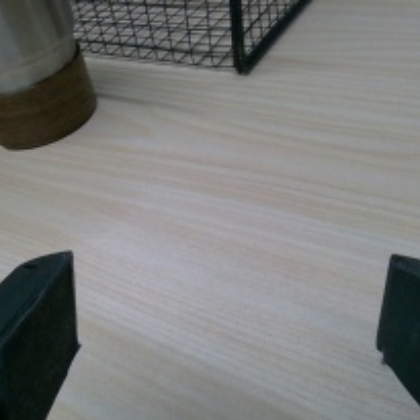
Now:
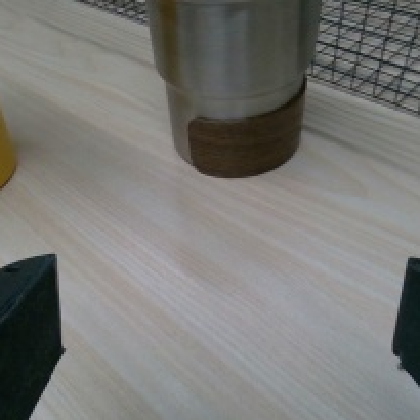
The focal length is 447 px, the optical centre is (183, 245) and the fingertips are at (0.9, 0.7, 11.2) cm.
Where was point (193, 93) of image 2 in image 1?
out of view
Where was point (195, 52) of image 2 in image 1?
out of view
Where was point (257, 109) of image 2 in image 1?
[36, 76]
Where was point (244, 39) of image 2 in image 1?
out of view
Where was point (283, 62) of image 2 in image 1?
[42, 24]
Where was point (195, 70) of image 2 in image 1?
out of view
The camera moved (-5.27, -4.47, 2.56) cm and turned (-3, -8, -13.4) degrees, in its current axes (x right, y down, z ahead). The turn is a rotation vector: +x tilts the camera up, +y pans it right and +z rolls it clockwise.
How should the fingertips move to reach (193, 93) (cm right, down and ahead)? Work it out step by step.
Match in image 1: out of view, so can't triangulate
Estimated depth ≈ 18.7 cm
Right of the camera = (x − centre x) × depth ÷ focal length = (193 − 183) × 18.7 ÷ 447 = 0.4 cm
Down from the camera = (y − centre y) × depth ÷ focal length = (93 − 245) × 18.7 ÷ 447 = -6.4 cm
From the fingertips = (right, down, depth) − fingertips = (0.4, -6.4, 18.7) − (0.9, 0.7, 11.2) = (-0.5, -7.1, 7.5) cm
Between the fingers? no
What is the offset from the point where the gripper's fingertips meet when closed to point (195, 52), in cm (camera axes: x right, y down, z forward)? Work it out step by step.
Match in image 1: out of view, so can't triangulate
Estimated depth ≈ 17.2 cm
Right of the camera = (x − centre x) × depth ÷ focal length = (195 − 183) × 17.2 ÷ 447 = 0.5 cm
Down from the camera = (y − centre y) × depth ÷ focal length = (52 − 245) × 17.2 ÷ 447 = -7.4 cm
From the fingertips = (right, down, depth) − fingertips = (0.5, -7.4, 17.2) − (0.9, 0.7, 11.2) = (-0.4, -8.1, 6.0) cm
Between the fingers? no
